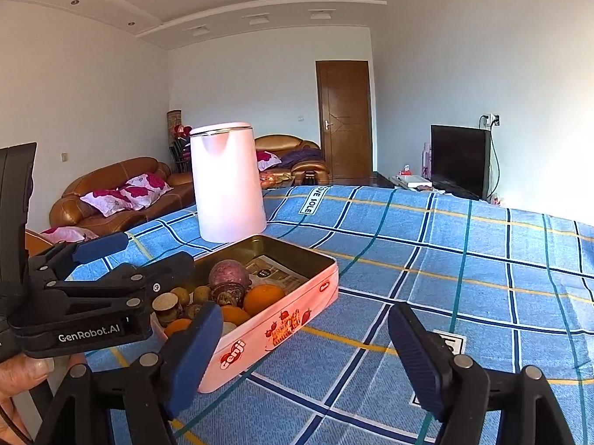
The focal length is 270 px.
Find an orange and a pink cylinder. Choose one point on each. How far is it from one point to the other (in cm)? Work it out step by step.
Orange: at (265, 294), depth ≈ 26.5 cm
Pink cylinder: at (224, 158), depth ≈ 43.5 cm
Offset across the image ≈ 21.4 cm
Depth offset = 43.5 - 26.5 = 17.0 cm
Straight-line distance = √(offset across the image² + depth offset²) = √(21.4² + 17.0²) = 27.3 cm
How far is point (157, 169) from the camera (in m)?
3.152
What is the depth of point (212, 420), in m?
0.163
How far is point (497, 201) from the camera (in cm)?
131.5
